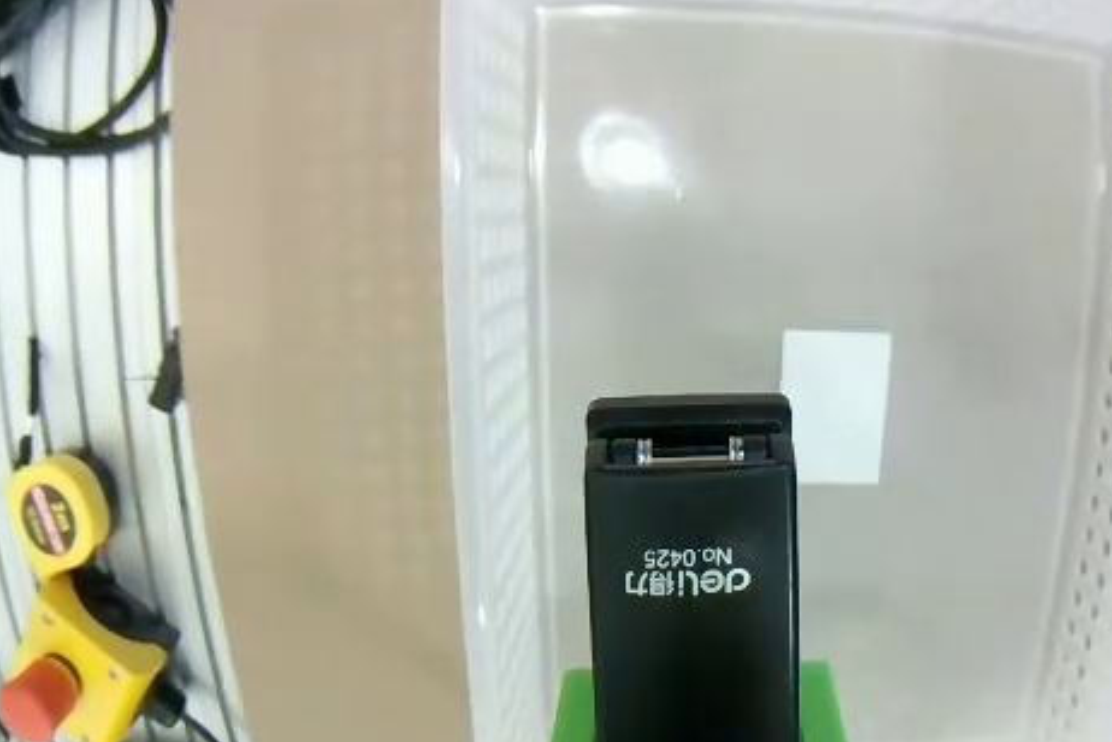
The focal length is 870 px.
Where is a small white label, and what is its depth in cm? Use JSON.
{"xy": [834, 372], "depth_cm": 27.5}
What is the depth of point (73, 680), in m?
0.371
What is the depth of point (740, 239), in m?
0.261
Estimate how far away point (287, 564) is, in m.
0.285
